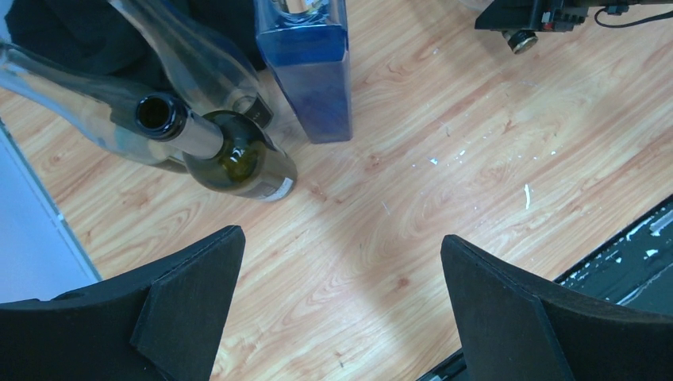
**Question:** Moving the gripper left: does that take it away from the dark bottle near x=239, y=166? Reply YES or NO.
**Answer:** NO

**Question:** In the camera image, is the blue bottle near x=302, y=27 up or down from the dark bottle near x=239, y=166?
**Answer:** up

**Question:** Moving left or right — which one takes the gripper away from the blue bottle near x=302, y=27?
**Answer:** right

